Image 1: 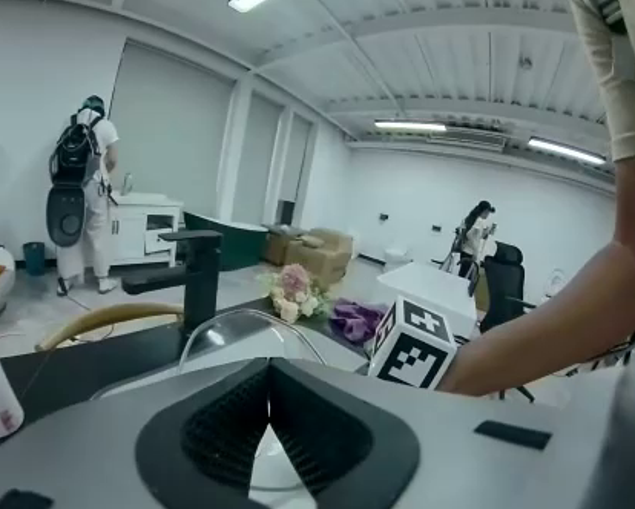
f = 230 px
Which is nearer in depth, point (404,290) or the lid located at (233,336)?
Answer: The lid located at (233,336).
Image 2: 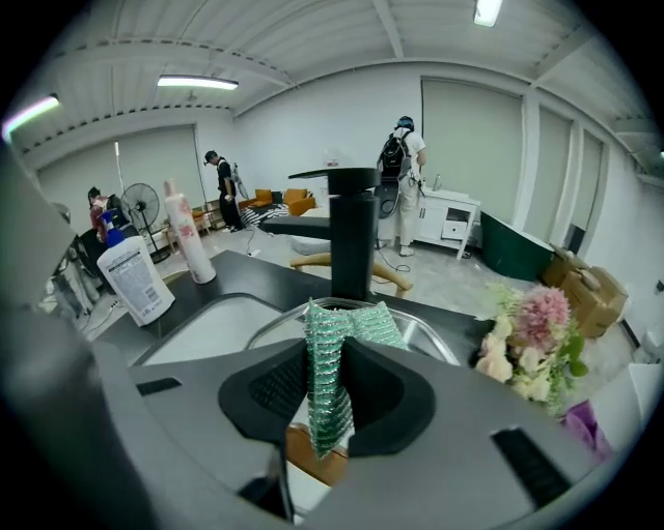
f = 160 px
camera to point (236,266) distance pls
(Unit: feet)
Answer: About 1 ft.
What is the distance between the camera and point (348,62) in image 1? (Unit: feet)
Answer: About 8 ft.
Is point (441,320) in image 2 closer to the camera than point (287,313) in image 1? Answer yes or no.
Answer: Yes.
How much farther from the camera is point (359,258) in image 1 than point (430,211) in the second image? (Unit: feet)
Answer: 12 ft.
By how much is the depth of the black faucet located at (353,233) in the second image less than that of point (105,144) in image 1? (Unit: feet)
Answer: 3 ft.
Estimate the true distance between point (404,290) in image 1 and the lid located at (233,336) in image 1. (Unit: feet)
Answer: About 5 ft.
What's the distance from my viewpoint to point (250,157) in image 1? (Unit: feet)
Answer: About 11 ft.
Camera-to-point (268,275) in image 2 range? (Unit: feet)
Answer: About 1 ft.
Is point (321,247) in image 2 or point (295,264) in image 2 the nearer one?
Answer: Point (295,264) in image 2.
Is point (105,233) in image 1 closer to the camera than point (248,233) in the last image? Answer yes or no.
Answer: Yes.
